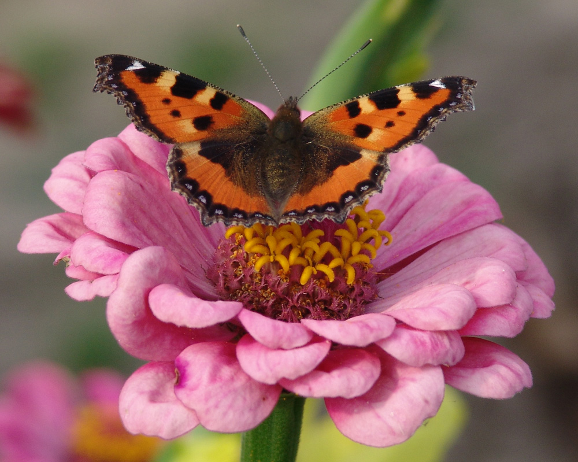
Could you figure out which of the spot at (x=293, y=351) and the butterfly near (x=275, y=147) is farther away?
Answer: It's the butterfly near (x=275, y=147).
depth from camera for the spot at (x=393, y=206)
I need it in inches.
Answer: Roughly 5.9 inches from the viewpoint.
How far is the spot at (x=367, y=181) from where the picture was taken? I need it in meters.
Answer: It's 0.129 meters away.
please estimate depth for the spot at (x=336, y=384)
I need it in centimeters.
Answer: Around 10.7 centimeters.
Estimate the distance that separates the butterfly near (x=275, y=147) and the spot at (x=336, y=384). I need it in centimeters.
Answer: Around 4.4 centimeters.
